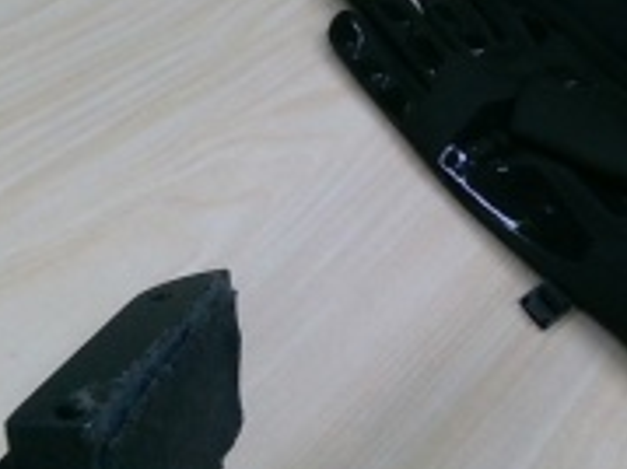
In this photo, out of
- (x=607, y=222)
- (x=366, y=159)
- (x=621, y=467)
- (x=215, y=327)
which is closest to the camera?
(x=215, y=327)

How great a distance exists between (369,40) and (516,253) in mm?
106

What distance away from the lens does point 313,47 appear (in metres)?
0.32

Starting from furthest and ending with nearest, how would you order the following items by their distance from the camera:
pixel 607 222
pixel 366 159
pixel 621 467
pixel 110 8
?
pixel 110 8 → pixel 366 159 → pixel 607 222 → pixel 621 467

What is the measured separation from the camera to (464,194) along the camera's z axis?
0.896ft

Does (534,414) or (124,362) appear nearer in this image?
(124,362)

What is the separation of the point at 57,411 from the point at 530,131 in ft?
0.79

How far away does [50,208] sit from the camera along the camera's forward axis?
0.862 ft

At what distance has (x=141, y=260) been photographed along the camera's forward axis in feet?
0.83

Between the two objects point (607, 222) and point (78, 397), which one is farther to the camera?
point (607, 222)

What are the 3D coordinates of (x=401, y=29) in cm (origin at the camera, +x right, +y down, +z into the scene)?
(3.5, -8.1, 30.3)

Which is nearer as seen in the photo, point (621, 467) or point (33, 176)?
point (621, 467)

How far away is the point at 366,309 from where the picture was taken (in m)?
0.25

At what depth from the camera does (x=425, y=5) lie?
0.32m

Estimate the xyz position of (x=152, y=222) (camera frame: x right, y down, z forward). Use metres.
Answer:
(-0.051, -0.004, 0.262)

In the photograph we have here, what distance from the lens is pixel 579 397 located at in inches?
9.21

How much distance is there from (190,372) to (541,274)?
194mm

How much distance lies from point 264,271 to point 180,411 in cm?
17.1

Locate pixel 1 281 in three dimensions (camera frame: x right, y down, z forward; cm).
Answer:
(-9.2, 1.5, 24.6)

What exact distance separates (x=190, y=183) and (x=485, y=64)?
0.12 m

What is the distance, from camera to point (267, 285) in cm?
25.1

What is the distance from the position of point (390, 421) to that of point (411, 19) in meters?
0.17

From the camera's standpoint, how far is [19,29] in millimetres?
307
